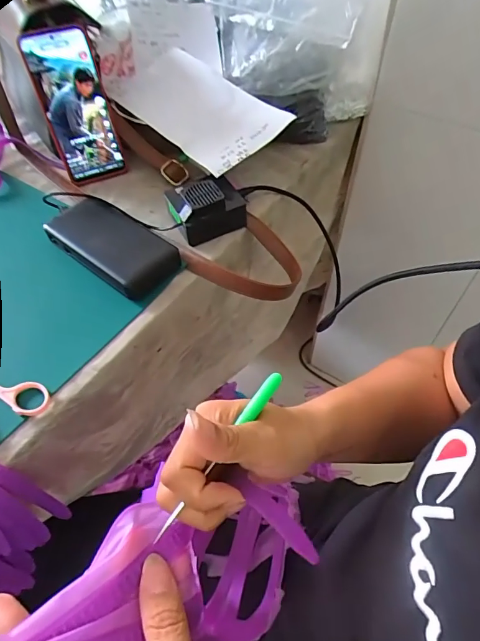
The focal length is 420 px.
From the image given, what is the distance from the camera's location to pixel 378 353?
3.887ft

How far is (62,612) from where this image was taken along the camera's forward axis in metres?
0.195

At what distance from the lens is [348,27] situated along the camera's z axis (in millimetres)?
463

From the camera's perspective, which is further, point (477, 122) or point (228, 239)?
point (477, 122)

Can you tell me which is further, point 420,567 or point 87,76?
point 87,76

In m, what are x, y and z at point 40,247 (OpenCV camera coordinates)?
(-0.235, -0.086, 0.489)

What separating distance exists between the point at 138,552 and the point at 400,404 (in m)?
0.234

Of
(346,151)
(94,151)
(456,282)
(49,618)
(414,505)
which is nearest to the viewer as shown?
(49,618)

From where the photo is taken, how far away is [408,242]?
805mm

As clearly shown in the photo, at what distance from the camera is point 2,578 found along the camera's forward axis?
13.23 inches

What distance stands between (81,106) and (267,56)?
0.244 metres

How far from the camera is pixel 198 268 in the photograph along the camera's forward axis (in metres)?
0.450

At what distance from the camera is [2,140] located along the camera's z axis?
0.597m

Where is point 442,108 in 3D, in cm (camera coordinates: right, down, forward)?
(28.5, -29.8, 58.6)

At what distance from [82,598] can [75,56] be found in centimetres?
54.0

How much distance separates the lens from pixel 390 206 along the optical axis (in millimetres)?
743

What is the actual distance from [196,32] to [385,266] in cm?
53.3

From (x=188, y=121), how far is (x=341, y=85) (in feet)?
0.858

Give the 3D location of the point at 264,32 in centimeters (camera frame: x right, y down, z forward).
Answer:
(3.1, -36.0, 52.0)

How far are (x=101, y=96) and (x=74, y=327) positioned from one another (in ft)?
0.939

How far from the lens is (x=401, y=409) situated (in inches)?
13.64

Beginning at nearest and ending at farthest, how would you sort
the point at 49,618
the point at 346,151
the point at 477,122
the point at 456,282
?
the point at 49,618 → the point at 477,122 → the point at 346,151 → the point at 456,282

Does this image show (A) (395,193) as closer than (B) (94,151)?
No
